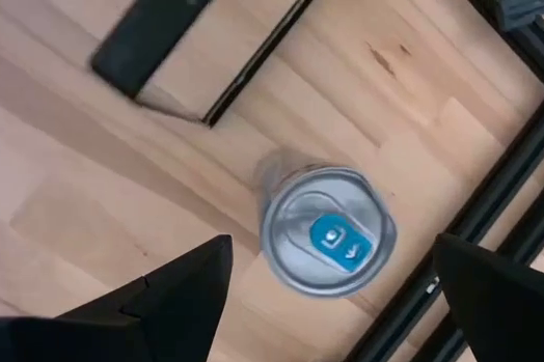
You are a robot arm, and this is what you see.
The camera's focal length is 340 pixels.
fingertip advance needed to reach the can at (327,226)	15 mm.
